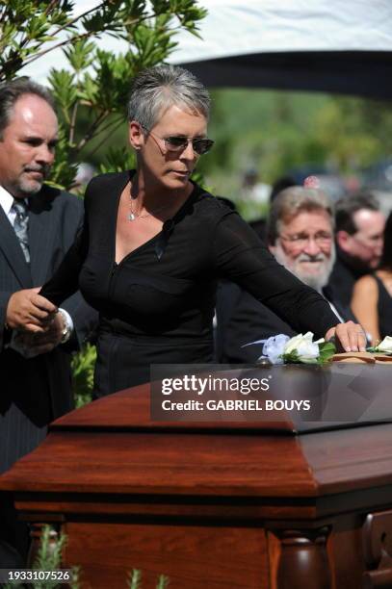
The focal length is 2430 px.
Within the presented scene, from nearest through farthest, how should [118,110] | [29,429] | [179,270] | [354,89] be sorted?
[179,270], [29,429], [118,110], [354,89]

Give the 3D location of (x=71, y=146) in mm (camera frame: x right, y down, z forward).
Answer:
(-599, -712, 11687)

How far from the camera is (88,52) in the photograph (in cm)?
1139

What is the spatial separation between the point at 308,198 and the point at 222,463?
242 inches

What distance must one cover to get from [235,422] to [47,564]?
614 millimetres

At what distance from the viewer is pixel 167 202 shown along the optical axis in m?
7.57

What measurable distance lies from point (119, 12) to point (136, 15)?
0.10 metres

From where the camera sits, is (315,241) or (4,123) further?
(315,241)

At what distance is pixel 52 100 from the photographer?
978 centimetres

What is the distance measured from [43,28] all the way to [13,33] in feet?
1.17

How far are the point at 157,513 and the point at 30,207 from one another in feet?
11.7

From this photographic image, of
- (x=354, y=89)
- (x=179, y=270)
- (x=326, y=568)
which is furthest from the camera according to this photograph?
(x=354, y=89)

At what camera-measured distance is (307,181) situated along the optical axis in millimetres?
11672

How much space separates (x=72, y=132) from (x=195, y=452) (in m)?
6.09

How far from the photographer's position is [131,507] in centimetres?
600

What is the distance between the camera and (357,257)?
55.6ft

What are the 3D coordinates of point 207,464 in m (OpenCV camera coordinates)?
(0.03, 0.41, 5.84)

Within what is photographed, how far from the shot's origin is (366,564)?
6008 mm

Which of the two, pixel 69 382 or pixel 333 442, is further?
pixel 69 382

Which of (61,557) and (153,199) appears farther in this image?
(153,199)

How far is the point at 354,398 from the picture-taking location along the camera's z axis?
6457mm

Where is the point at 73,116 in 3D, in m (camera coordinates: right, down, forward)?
(-0.59, -0.85, 11.62)

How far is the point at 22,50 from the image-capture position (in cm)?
896
